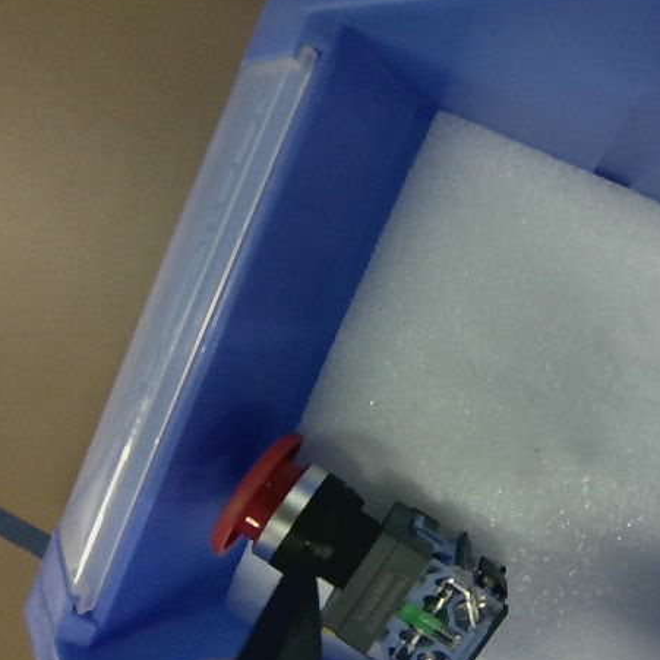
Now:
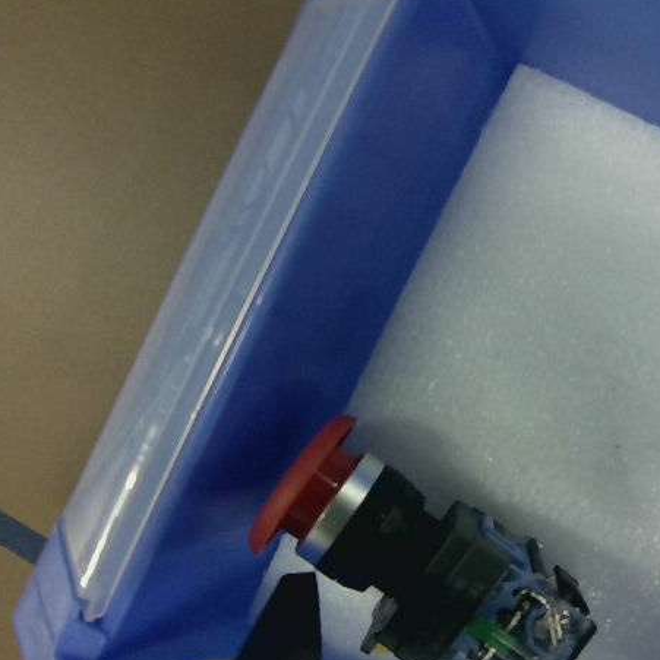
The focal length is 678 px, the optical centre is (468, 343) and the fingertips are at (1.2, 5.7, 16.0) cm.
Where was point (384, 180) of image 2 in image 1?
[314, 228]
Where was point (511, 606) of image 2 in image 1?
[435, 594]
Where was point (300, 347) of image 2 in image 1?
[248, 377]
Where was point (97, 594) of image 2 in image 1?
[86, 591]
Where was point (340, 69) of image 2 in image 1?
[265, 136]
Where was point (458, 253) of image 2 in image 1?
[391, 284]
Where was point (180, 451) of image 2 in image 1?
[149, 468]
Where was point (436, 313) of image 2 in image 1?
[374, 338]
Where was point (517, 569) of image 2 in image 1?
[438, 563]
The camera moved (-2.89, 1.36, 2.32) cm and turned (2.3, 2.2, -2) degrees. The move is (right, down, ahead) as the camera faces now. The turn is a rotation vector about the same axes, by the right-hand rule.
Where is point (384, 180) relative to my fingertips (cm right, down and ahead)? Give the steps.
In image 1: (314, 228)
Lens distortion: small
With the camera's turn undone = (314, 228) rotated by (-2.3, -2.2, 2) degrees = (291, 249)
Shift in x = 291 - 384 = -93 px
Pixels from centre = 291 - 468 = -177 px
Depth = (focal length * move right - pixels from centre * move ahead) / shift = (678 * (-2.89) - (-177) * 2.32) / (-93) = (-1959.42 - (-410.64)) / (-93) = -1548.78 / (-93) = 16.7 cm
Right of the camera = (x - centre x) * depth / focal length = (384 - 468) * 16.7 / 678 = -2.1 cm
Down from the camera = (y - centre y) * depth / focal length = (180 - 343) * 16.7 / 678 = -4.0 cm
From the fingertips = (right, down, depth) - fingertips = (-2.1, -4.0, 16.7) - (1.2, 5.7, 16.0) = (-3.3, -9.7, 0.7) cm
Would the fingertips close on that exact spot? no
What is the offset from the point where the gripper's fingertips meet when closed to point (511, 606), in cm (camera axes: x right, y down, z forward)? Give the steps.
In image 1: (435, 594)
Lens distortion: small
With the camera's turn undone = (435, 594) rotated by (-2.3, -2.2, 2) degrees = (399, 624)
Shift in x = 399 - 511 = -112 px
Pixels from centre = 399 - 468 = -69 px
Depth = (focal length * move right - pixels from centre * move ahead) / shift = (678 * (-2.89) - (-69) * 2.32) / (-112) = (-1959.42 - (-160.08)) / (-112) = -1799.34 / (-112) = 16.1 cm
Right of the camera = (x - centre x) * depth / focal length = (511 - 468) * 16.1 / 678 = 1.0 cm
Down from the camera = (y - centre y) * depth / focal length = (606 - 343) * 16.1 / 678 = 6.2 cm
From the fingertips = (right, down, depth) - fingertips = (1.0, 6.2, 16.1) - (1.2, 5.7, 16.0) = (-0.2, 0.5, 0.1) cm
Would the fingertips close on that exact spot? yes
